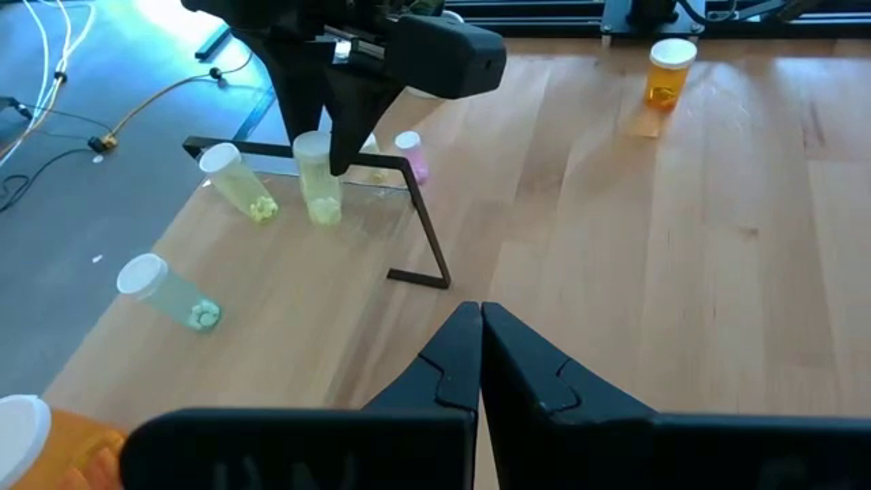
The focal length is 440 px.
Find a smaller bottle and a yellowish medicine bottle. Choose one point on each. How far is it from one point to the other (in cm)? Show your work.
Smaller bottle: at (150, 281), depth ≈ 24.7 cm
Yellowish medicine bottle: at (672, 52), depth ≈ 47.5 cm
Difference in the image plane ≈ 47.8 cm
Depth difference = 47.5 - 24.7 = 22.8 cm
Total distance = sqrt(difference in the image plane^2 + depth difference^2) = sqrt(47.8^2 + 22.8^2) = 53.0 cm
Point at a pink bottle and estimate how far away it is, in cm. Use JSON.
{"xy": [406, 142], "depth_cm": 48.7}
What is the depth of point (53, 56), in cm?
288.9
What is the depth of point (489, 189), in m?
0.51
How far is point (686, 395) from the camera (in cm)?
34.9
